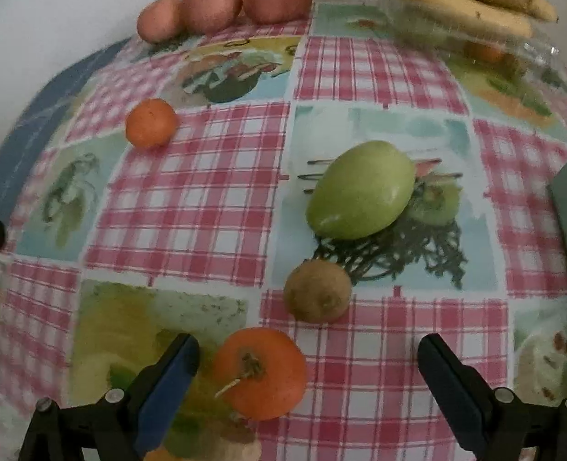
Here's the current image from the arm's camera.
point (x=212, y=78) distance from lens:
20.6 cm
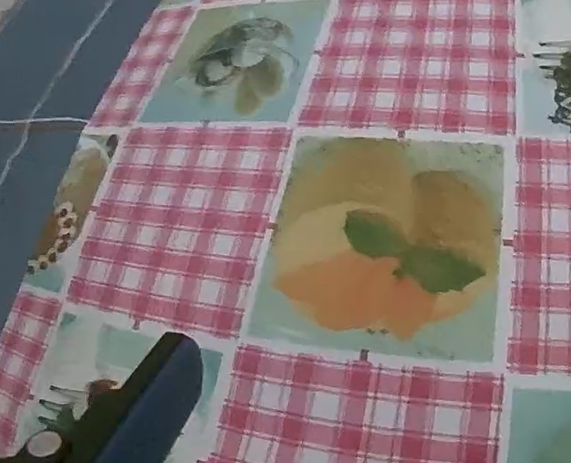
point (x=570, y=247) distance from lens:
20.6 cm
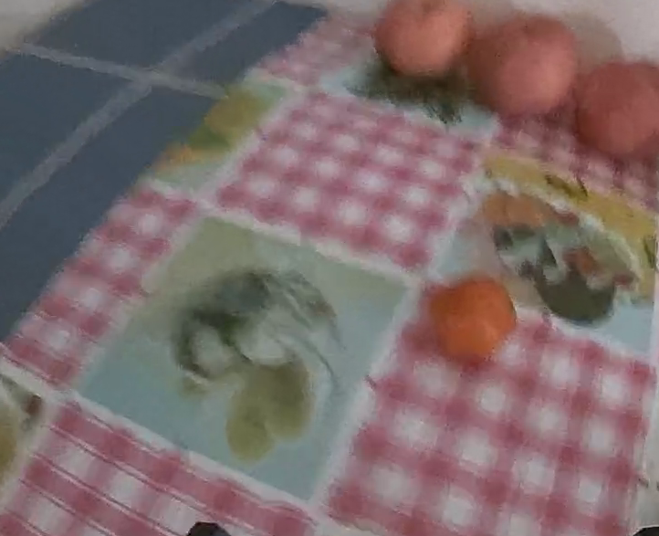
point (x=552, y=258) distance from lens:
27.7 cm
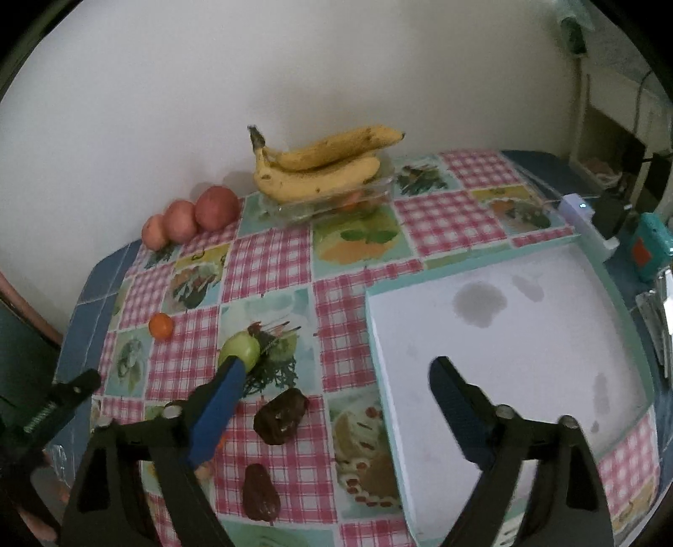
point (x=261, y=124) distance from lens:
36.5 cm
